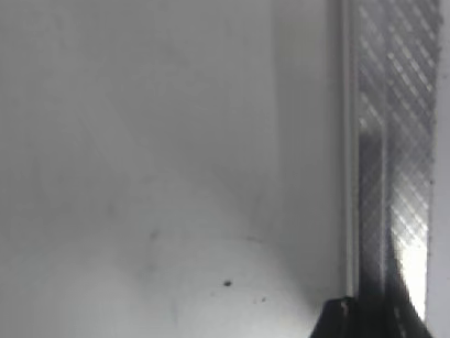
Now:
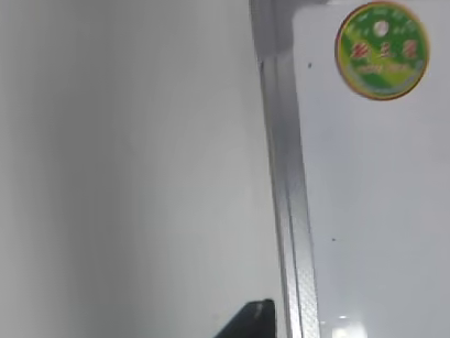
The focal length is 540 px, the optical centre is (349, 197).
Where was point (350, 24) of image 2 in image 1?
out of view
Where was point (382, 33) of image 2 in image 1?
out of view
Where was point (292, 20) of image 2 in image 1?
out of view
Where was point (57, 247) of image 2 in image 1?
out of view
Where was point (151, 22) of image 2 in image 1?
out of view
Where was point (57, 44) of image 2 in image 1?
out of view
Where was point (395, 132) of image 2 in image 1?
out of view
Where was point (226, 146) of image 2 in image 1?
out of view
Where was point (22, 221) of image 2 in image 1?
out of view
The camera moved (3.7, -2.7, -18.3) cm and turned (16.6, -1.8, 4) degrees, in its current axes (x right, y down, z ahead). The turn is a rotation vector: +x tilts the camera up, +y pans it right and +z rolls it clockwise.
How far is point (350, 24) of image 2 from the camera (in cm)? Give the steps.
In image 1: out of view, so can't triangulate
Estimated depth ~ 28.2 cm
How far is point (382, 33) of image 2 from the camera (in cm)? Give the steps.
In image 1: out of view, so can't triangulate
Estimated depth ~ 28.5 cm
